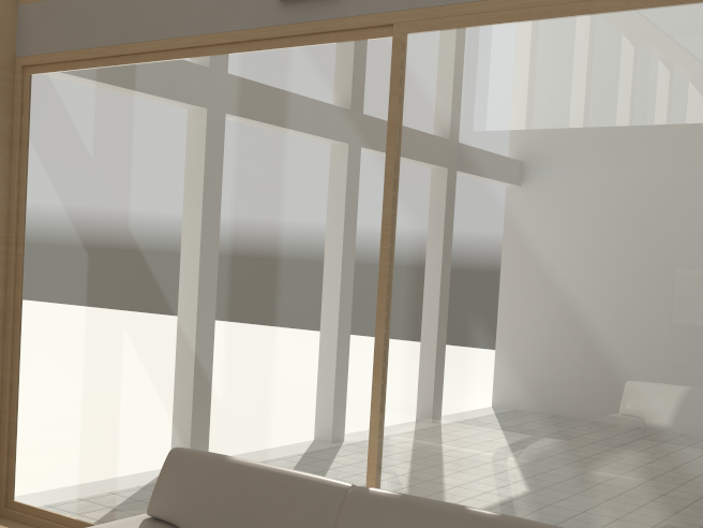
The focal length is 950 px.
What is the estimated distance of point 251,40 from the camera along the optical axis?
4.63 m

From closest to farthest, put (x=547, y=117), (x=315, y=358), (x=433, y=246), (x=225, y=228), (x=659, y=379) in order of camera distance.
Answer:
(x=659, y=379)
(x=547, y=117)
(x=433, y=246)
(x=315, y=358)
(x=225, y=228)

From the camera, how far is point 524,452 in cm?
371

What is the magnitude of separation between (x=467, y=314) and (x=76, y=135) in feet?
8.73

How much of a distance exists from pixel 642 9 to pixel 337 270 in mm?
1681

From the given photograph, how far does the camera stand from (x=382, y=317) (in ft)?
13.5

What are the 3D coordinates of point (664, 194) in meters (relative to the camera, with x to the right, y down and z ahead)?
(1.14, -0.25, 3.44)

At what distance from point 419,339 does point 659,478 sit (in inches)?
44.4

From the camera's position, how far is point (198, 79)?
15.9 ft

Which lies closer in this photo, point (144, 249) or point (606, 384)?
point (606, 384)

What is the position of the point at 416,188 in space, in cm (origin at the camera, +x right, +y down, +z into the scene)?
(28, -32, 405)

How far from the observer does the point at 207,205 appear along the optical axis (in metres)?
4.78

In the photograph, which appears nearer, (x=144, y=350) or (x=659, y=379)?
(x=659, y=379)

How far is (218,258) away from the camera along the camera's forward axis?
473 cm

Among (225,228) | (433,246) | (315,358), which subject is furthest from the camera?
(225,228)

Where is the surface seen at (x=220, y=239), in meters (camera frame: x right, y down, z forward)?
(-0.65, -0.12, 4.72)

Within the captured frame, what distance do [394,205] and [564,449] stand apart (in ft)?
4.11

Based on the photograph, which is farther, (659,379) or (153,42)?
(153,42)

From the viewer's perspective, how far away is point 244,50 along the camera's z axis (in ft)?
15.3

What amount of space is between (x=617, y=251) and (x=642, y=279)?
0.14m

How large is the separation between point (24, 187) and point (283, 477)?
9.97 ft

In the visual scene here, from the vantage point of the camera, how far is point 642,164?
3.49 meters

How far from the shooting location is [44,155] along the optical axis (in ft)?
18.1
